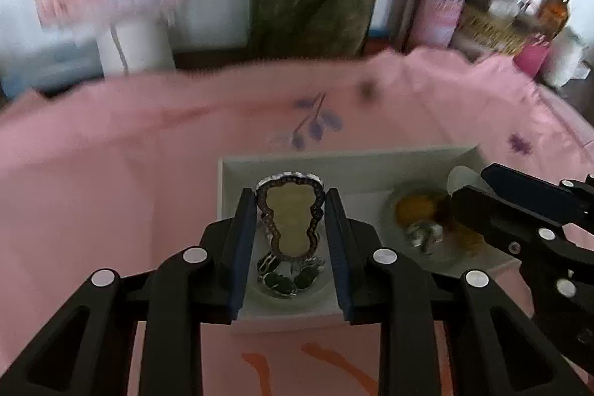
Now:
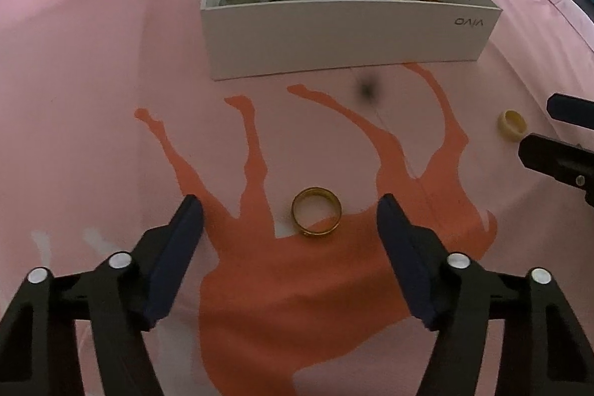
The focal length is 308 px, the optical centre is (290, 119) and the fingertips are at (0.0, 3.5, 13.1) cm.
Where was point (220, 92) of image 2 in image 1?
[238, 347]
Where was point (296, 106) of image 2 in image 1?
[309, 366]
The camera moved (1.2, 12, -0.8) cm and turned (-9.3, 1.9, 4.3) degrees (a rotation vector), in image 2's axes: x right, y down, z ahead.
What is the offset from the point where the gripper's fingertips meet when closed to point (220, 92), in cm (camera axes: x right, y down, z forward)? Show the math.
Same point in image 1: (238, 347)
Lens distortion: too large to triangulate
Estimated depth: about 16.1 cm
Right of the camera = (x - centre x) * depth / focal length = (220 - 290) * 16.1 / 308 = -3.7 cm
Down from the camera = (y - centre y) * depth / focal length = (92 - 119) * 16.1 / 308 = -1.4 cm
Offset = (right, down, depth) - fingertips = (-3.7, -1.4, 16.1) - (0.0, 3.5, 13.1) = (-3.7, -4.9, 3.0) cm
Between the fingers? no
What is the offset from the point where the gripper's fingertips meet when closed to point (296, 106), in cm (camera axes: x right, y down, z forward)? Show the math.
Same point in image 1: (309, 366)
Lens distortion: too large to triangulate
Estimated depth: about 15.8 cm
Right of the camera = (x - centre x) * depth / focal length = (296 - 290) * 15.8 / 308 = 0.3 cm
Down from the camera = (y - centre y) * depth / focal length = (106 - 119) * 15.8 / 308 = -0.7 cm
Offset = (right, down, depth) - fingertips = (0.3, -0.7, 15.8) - (0.0, 3.5, 13.1) = (0.3, -4.2, 2.7) cm
Between the fingers? no
